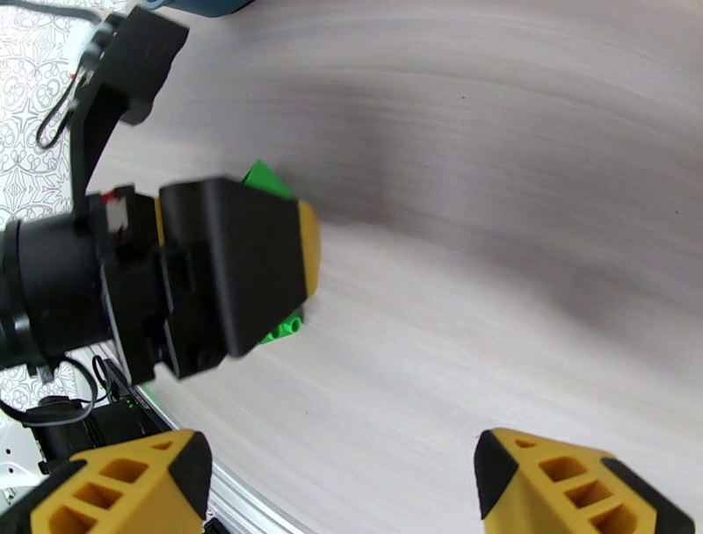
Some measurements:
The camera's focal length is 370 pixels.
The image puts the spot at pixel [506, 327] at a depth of 14.6 centimeters.
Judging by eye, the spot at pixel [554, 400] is 13.5 centimeters from the camera.
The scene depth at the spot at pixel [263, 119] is 20.8 centimeters.
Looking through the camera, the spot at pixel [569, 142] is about 12.3 centimeters away.
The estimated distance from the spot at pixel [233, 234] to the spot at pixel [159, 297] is 3.1 centimeters.
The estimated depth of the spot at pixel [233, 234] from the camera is 11.1 centimeters.
